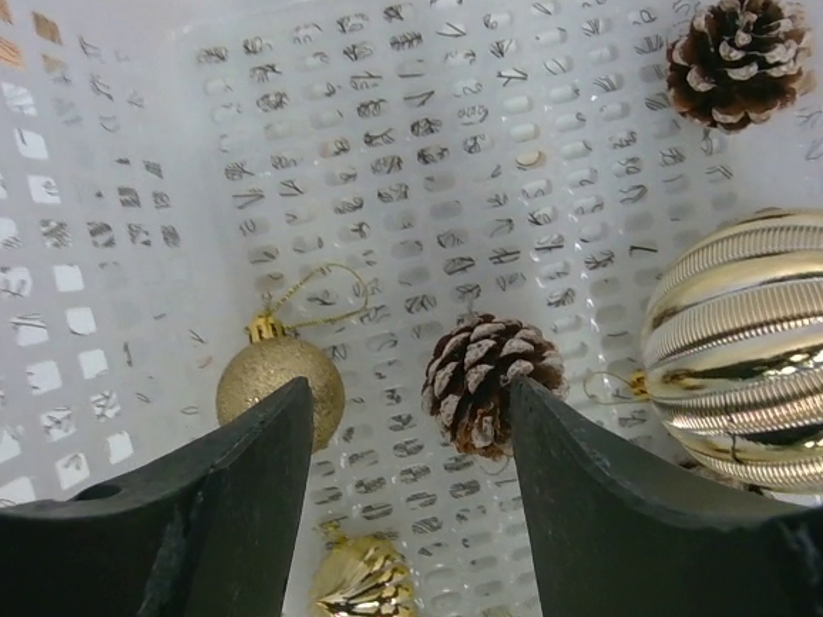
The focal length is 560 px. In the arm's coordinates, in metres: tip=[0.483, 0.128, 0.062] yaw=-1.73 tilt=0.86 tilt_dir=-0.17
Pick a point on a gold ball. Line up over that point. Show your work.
Gold ball: at (271, 362)
Spot straight below the gripper: (407, 376)
Gap right in the image ≈ -0.039 m
Gap up in the image ≈ 0.008 m
Image right, in the arm's axes = (cos(yaw), sin(yaw)) = (cos(-1.73), sin(-1.73)) = (-0.159, -0.987)
Image up, in the arm's axes = (-sin(yaw), cos(yaw)) = (0.987, -0.159)
Move = gap right × image right + gap up × image up = -0.039 × (-0.159, -0.987) + 0.008 × (0.987, -0.159) = (0.014, 0.037) m
New position = tip + move = (0.483, 0.128) + (0.014, 0.037) = (0.497, 0.165) m
Distance to move = √(0.014² + 0.037²) = 0.040 m
Lined up to begin with (within 0.02 m)? 0.040 ≥ 0.02, so no
